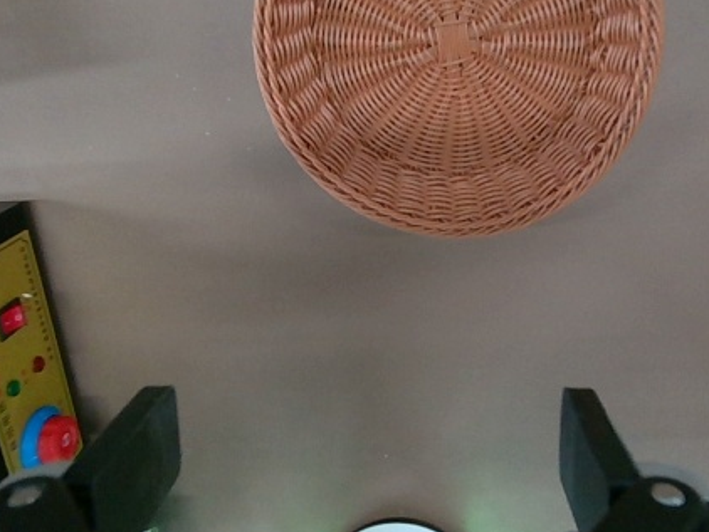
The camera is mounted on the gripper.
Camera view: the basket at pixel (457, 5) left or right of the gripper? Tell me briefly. The basket? right.
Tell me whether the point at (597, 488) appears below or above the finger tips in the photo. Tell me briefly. In the photo, the point at (597, 488) is below the finger tips.
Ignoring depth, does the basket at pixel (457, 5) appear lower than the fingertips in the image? No.
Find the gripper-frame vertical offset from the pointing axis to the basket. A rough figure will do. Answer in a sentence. Jog 0.14m up.
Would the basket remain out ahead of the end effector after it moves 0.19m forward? Yes
